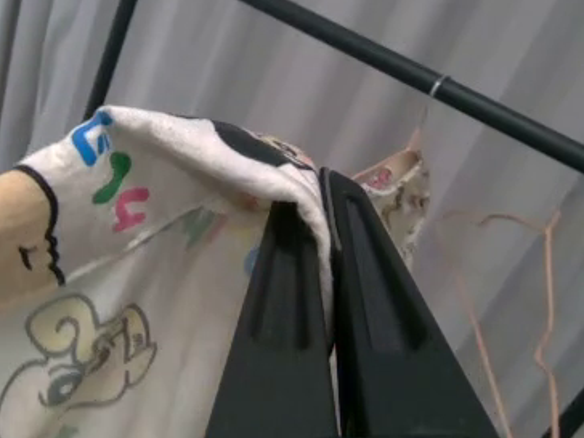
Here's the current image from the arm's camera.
Q1. Not the pixel distance, the real one: how far is the surface at x=233, y=32 from the surface at x=575, y=259? (in cm)
A1. 93.8 centimetres.

Q2. Say the depth of the surface at x=530, y=254. (in cm)
A2. 113.4 centimetres.

Q3. what is distance of the surface at x=575, y=259 to the camera
(in cm)
A3. 110.4 centimetres.

Q4. distance camera the surface at x=398, y=127
(in cm)
A4. 118.1 centimetres.

Q5. Camera-to-surface at x=509, y=326 range? (in cm)
A5. 118.4 centimetres.

Q6. Can you tell how far the surface at x=233, y=32 is from the camera? (in cm)
A6. 127.6 centimetres.

